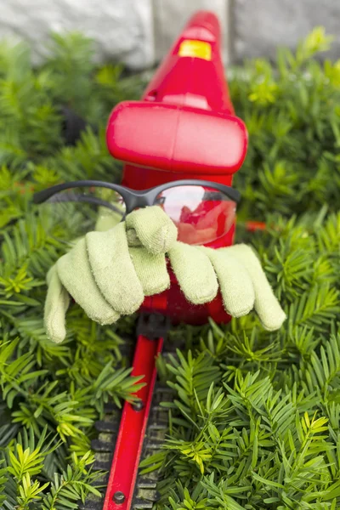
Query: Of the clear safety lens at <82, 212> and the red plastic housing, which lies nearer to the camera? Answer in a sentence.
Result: The red plastic housing is closest.
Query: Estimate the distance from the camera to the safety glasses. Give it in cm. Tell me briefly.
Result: Somewhere near 59.1 centimeters.
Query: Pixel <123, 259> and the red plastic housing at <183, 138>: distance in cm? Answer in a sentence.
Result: It comes to 10.1 centimeters.
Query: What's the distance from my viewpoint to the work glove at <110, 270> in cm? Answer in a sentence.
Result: The work glove at <110, 270> sits about 51.4 centimeters away.
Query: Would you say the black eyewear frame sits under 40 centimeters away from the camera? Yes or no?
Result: No.
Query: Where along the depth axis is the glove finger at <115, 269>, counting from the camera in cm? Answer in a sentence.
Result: It's 51.3 centimeters away.
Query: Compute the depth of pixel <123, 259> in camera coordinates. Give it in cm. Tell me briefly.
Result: Looks like 51.5 centimeters.
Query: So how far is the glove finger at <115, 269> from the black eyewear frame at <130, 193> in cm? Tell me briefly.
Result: Looks like 7.3 centimeters.
